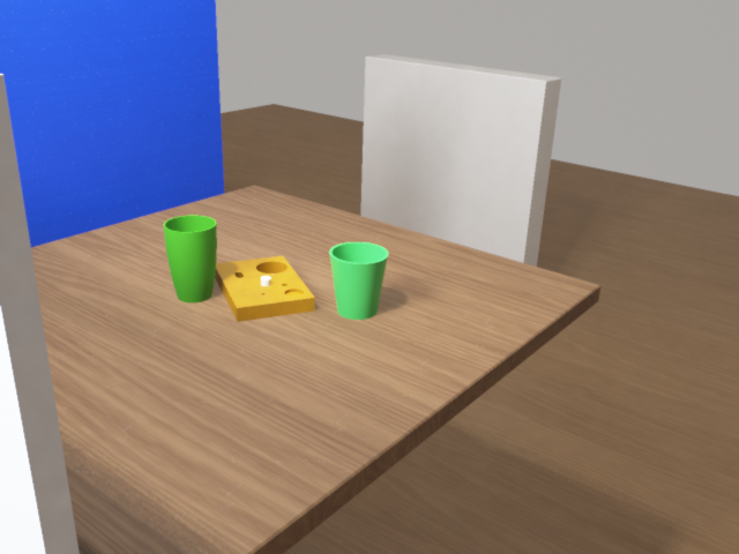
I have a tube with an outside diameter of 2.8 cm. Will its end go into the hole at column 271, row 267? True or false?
True
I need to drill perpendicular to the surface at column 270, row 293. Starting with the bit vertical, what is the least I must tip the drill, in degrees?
0
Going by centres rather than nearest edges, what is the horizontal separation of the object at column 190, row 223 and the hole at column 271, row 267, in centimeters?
11.9
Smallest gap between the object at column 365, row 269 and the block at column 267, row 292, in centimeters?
2.8
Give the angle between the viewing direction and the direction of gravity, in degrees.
67
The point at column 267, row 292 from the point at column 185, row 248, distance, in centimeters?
12.5
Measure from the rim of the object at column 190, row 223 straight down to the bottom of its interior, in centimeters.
10.1
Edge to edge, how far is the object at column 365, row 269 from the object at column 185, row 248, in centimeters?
16.0
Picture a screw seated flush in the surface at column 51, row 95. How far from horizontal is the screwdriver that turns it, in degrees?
0
